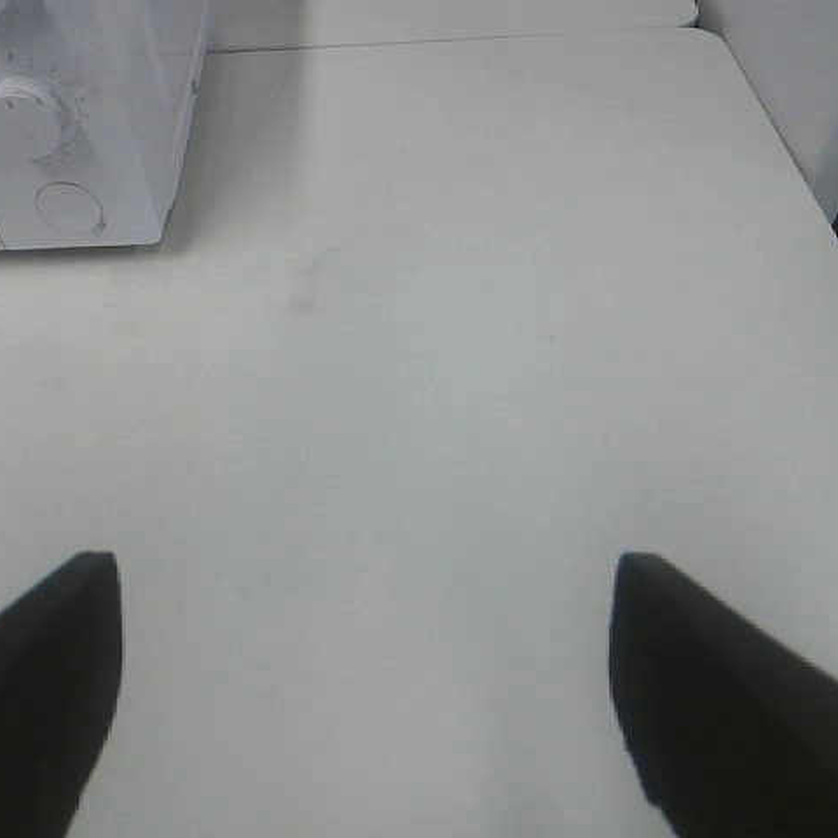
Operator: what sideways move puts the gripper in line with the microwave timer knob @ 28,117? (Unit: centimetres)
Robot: left by 15.8 cm
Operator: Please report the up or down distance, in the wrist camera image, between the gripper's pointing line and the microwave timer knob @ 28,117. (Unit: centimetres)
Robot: up by 4.2 cm
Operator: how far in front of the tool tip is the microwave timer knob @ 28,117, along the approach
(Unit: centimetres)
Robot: about 34.8 cm
